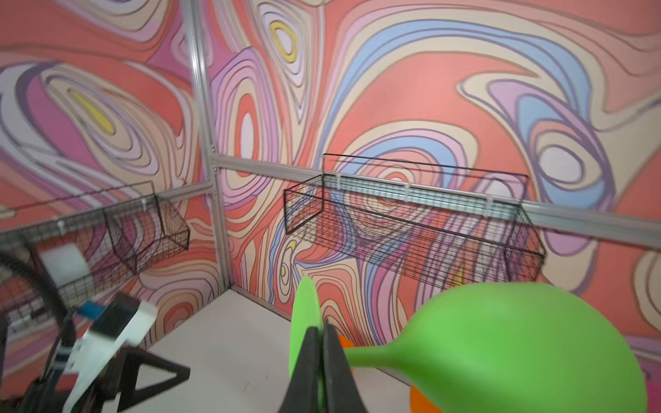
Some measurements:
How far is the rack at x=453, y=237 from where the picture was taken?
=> About 48.0 centimetres
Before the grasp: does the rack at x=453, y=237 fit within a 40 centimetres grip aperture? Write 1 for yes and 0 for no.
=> 1
